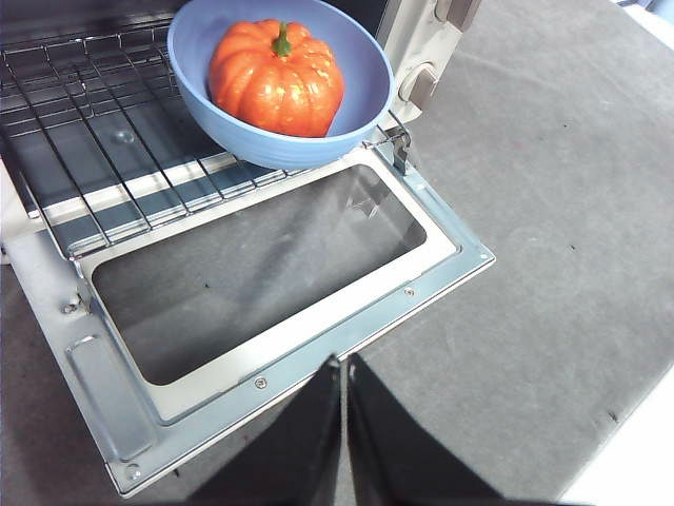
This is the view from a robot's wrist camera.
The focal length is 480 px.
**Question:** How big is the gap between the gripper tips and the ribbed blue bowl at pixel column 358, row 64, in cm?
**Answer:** The ribbed blue bowl at pixel column 358, row 64 is 26.6 centimeters away.

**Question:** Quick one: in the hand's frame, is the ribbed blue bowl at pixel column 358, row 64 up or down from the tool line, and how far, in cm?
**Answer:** In the gripper frame, the vertical correction needed to align with the ribbed blue bowl at pixel column 358, row 64 is 7.8 centimeters up.

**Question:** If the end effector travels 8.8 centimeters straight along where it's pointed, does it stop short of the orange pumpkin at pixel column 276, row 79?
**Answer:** yes

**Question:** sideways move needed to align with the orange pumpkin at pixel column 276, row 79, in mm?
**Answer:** Maybe 42 millimeters left.

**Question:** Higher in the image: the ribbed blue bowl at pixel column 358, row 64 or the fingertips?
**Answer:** In the image, the ribbed blue bowl at pixel column 358, row 64 appears higher than the fingertips.

